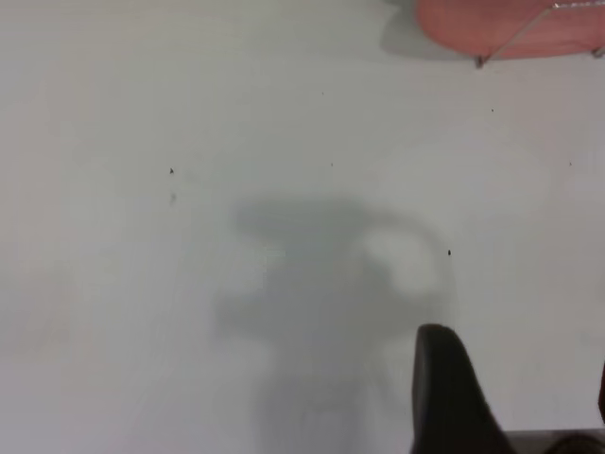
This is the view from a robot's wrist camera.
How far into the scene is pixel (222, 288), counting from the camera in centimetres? Its depth is about 37.7 cm.
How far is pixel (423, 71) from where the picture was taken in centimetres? It's about 36.9 cm away.
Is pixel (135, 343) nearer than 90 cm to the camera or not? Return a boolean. true
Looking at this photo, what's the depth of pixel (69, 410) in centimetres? 38.5 cm from the camera.
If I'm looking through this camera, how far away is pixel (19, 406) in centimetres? 39.1 cm or so.
